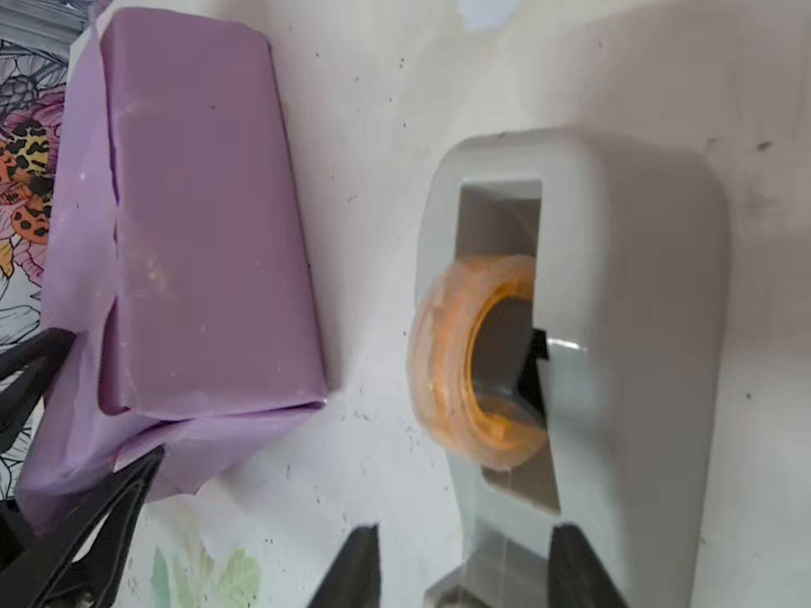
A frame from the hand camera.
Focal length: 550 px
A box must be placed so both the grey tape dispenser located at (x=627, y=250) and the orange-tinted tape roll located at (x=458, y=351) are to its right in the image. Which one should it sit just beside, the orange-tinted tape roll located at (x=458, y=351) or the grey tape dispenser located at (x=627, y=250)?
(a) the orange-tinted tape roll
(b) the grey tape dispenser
a
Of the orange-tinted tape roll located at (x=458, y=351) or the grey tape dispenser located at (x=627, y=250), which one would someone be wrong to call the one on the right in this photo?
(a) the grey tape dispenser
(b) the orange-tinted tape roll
b
